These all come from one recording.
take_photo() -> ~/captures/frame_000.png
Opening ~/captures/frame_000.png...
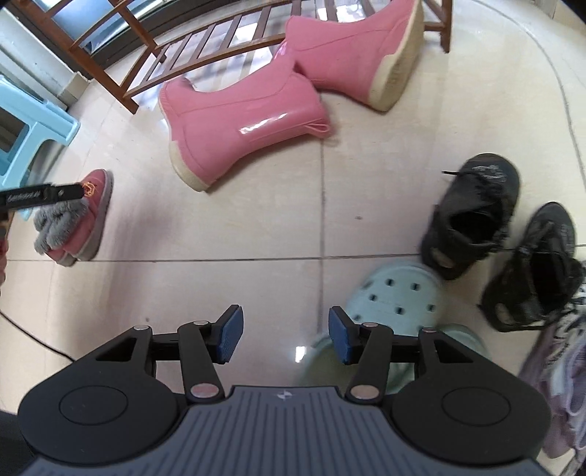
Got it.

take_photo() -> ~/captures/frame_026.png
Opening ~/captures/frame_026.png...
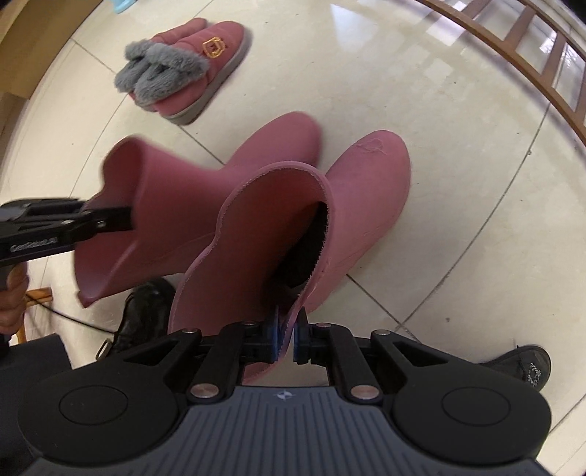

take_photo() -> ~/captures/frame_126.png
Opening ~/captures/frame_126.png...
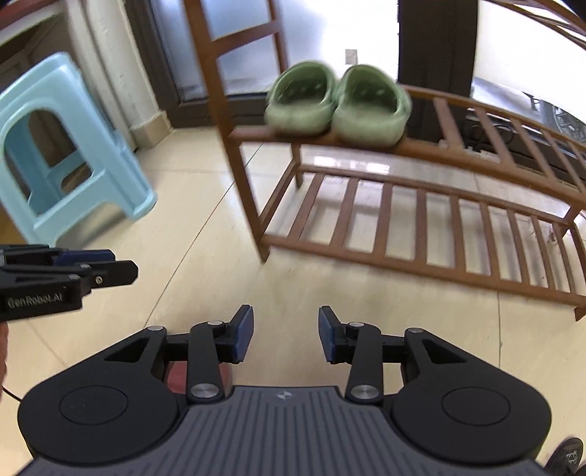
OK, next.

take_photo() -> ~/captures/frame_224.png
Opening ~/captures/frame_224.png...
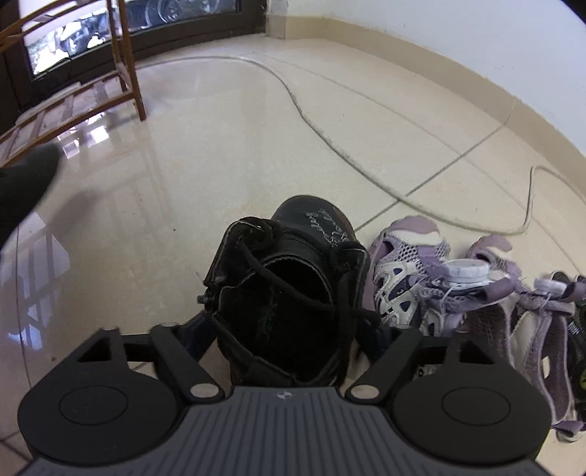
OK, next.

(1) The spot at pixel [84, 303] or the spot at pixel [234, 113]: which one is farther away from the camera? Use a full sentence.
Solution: Given the spot at pixel [84, 303] and the spot at pixel [234, 113], the farther one from the lens is the spot at pixel [234, 113].
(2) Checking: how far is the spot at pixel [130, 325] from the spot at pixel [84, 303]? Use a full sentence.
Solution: Taking depth into account, the spot at pixel [130, 325] and the spot at pixel [84, 303] are 5.5 cm apart.
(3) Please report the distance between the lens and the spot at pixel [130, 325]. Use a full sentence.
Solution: By my estimate, the spot at pixel [130, 325] is 18.0 cm from the camera.
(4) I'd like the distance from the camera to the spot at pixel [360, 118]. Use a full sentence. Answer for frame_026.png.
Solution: The spot at pixel [360, 118] is at a depth of 30.6 cm.
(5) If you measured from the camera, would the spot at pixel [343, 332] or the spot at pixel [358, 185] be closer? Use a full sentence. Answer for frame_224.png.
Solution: When the spot at pixel [343, 332] and the spot at pixel [358, 185] are compared by distance to the camera, the closer is the spot at pixel [343, 332].
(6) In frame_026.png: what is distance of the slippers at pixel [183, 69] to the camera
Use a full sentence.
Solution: Looking through the camera, the slippers at pixel [183, 69] are about 27.1 cm away.
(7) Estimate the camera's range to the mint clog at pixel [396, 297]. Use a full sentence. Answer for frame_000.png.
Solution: From where the picture was taken, the mint clog at pixel [396, 297] is about 21.7 cm away.
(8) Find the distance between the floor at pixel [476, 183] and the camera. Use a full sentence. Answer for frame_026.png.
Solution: Looking through the camera, the floor at pixel [476, 183] is about 26.9 cm away.
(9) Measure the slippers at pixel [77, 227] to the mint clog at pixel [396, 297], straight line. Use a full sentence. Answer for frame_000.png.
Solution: distance from the slippers at pixel [77, 227] to the mint clog at pixel [396, 297] is roughly 48.8 cm
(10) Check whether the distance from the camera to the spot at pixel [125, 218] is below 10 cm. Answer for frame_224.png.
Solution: Nope.
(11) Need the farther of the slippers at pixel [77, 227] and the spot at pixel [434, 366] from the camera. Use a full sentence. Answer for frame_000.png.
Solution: Depth comparison of the slippers at pixel [77, 227] and the spot at pixel [434, 366]: the farther is the slippers at pixel [77, 227].
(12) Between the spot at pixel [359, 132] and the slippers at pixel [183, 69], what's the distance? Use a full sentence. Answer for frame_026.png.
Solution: The distance from the spot at pixel [359, 132] to the slippers at pixel [183, 69] is 23.5 cm.
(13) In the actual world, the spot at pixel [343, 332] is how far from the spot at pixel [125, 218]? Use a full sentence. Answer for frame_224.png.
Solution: The distance of the spot at pixel [343, 332] from the spot at pixel [125, 218] is about 24.4 cm.
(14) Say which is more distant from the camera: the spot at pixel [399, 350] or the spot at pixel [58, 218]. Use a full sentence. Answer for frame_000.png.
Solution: Between the spot at pixel [399, 350] and the spot at pixel [58, 218], the more distant from the lens is the spot at pixel [58, 218].
